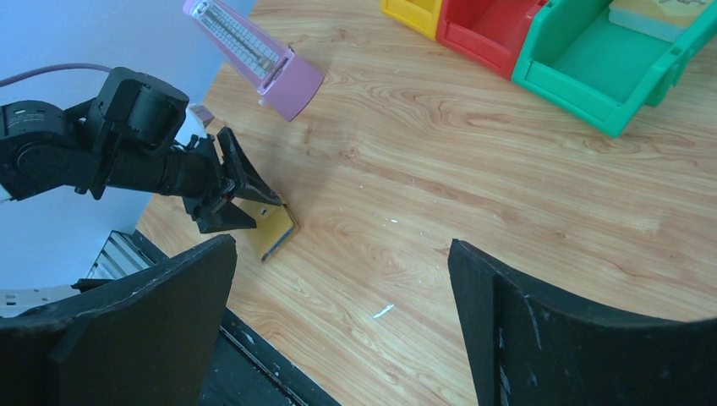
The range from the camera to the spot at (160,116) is 0.350 m.
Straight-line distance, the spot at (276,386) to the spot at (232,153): 0.297 m.
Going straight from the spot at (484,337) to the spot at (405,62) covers 0.469 m.
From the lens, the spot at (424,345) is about 0.375 m away.
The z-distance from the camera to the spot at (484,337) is 0.106 m.
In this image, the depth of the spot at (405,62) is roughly 0.510 m.
